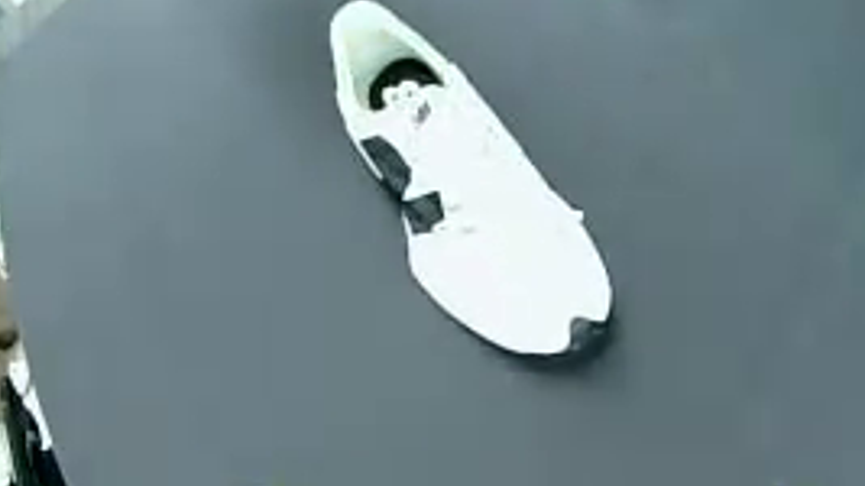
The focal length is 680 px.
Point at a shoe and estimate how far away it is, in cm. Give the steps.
Location: (503, 257)
Opposite edges: (405, 232), (514, 140)
Apparent span = √((514 − 405)² + (232 − 140)²) = 143 px
Real span ≈ 9.5 cm
Depth = focal length × real span / apparent span = 680 × 9.5 / 143 = 45.2 cm
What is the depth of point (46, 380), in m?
0.505
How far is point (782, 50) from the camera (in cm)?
53.7
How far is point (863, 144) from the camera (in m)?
0.492
